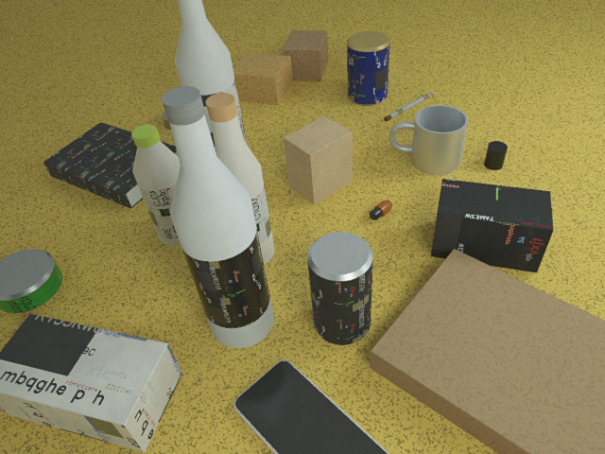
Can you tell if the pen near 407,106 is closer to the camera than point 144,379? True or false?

False.

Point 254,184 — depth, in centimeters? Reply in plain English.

The camera sees point 254,184 at a depth of 57.4 cm.

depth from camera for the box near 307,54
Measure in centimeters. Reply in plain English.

The camera sees the box near 307,54 at a depth of 95.9 cm.

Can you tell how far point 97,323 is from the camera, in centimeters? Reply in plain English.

Seen from the camera, point 97,323 lies at a depth of 61.6 cm.

